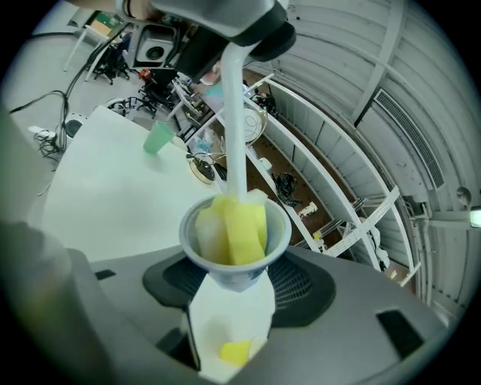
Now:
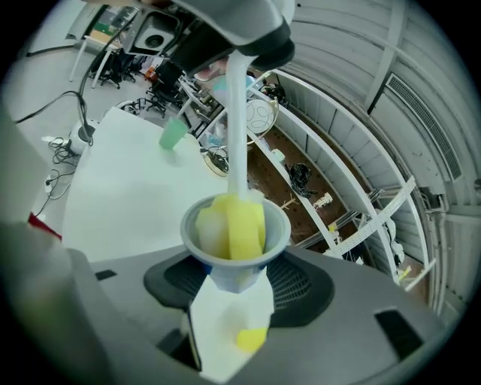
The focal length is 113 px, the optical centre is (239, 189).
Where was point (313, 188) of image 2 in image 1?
[299, 197]
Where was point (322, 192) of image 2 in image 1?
[307, 201]
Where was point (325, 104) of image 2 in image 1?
[313, 115]
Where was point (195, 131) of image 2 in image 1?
[184, 135]
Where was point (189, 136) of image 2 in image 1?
[177, 140]
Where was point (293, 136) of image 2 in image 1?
[280, 145]
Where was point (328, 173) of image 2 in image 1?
[313, 182]
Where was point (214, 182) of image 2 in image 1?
[199, 189]
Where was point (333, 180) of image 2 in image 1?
[318, 189]
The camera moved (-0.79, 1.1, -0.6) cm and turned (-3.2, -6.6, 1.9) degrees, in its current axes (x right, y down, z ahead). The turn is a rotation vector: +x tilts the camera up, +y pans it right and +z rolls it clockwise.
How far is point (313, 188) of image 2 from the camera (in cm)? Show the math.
In image 1: (299, 197)
Lens distortion: too large to triangulate
Estimated depth: about 139.9 cm
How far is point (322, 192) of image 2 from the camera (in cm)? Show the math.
In image 1: (307, 201)
Lens distortion: too large to triangulate
Estimated depth: about 133.7 cm
